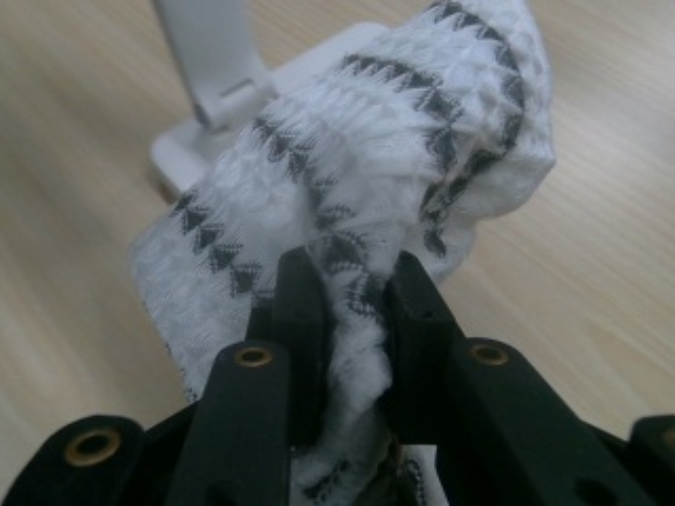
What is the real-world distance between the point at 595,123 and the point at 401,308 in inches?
10.64

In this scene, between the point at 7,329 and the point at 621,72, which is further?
the point at 621,72

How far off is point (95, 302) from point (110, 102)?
0.13 m

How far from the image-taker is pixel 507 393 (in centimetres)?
6.3

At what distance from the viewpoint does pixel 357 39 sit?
10.83 inches

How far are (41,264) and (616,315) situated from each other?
27.0cm

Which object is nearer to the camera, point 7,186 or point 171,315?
point 171,315

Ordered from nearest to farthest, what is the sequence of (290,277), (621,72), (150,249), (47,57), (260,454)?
(260,454) → (290,277) → (150,249) → (47,57) → (621,72)

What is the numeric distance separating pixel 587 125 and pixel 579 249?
9.4 cm

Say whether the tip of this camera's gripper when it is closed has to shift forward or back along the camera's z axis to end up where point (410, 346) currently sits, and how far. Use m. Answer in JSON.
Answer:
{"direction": "back", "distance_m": 0.038}

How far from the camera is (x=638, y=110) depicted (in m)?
0.30

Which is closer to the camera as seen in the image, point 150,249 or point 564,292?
point 150,249

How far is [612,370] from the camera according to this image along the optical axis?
0.682ft

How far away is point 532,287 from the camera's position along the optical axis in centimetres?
22.5

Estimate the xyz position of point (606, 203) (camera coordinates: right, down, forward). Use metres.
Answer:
(0.143, -0.027, 0.256)

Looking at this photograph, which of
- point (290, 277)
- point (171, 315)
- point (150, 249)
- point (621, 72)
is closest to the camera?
point (290, 277)

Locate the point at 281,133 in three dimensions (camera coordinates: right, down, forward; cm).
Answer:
(-1.5, -3.1, 11.8)

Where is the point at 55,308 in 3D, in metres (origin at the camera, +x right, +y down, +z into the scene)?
(-0.126, 0.025, 0.195)

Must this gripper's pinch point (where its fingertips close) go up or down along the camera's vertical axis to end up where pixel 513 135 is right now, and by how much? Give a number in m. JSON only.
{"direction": "up", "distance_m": 0.032}

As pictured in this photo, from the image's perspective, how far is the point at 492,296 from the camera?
0.22 m

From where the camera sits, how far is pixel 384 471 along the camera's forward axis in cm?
8.2

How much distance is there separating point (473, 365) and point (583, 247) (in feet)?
0.66

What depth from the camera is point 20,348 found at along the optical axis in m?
0.18

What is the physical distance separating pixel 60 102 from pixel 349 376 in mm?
268

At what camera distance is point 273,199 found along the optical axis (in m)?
0.11

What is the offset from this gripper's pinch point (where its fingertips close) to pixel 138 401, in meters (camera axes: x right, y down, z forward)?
(-0.081, 0.054, 0.066)

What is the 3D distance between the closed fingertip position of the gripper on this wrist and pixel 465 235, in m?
0.04
